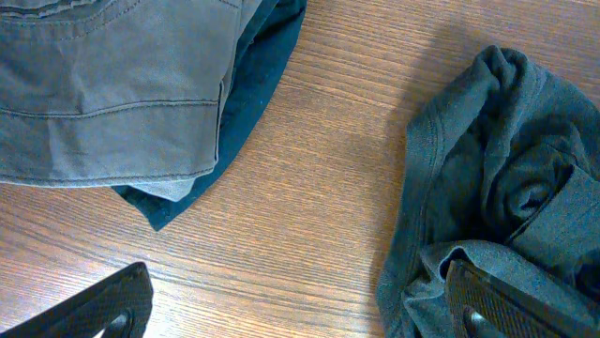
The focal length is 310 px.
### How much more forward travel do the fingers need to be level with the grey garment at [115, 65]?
Around 8.3 centimeters

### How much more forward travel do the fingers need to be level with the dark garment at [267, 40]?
Around 15.9 centimeters

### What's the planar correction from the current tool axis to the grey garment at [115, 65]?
8.9 centimeters to the left, 5.3 centimeters up

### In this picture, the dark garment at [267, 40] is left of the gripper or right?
Left

